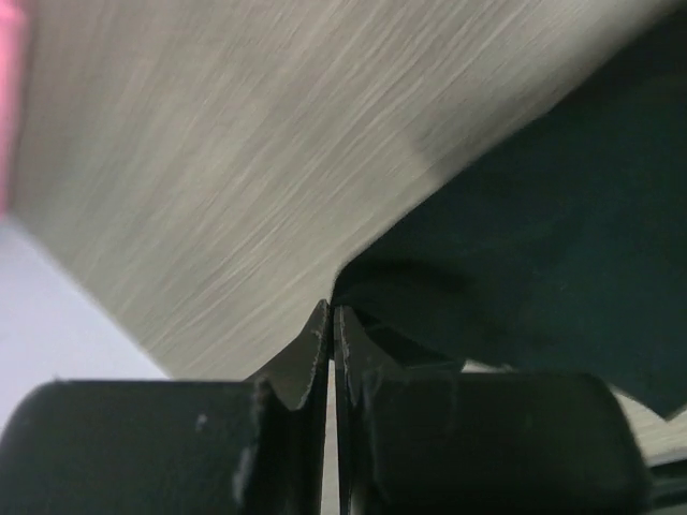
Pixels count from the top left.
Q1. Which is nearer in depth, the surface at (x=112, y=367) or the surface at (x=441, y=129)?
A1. the surface at (x=441, y=129)

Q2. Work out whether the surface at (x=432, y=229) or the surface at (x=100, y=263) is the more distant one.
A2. the surface at (x=100, y=263)

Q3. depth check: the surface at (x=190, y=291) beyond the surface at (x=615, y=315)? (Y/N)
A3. Y

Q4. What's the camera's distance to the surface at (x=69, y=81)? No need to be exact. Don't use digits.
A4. twenty-nine centimetres

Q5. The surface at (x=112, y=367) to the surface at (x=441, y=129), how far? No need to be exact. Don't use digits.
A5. thirty-nine centimetres

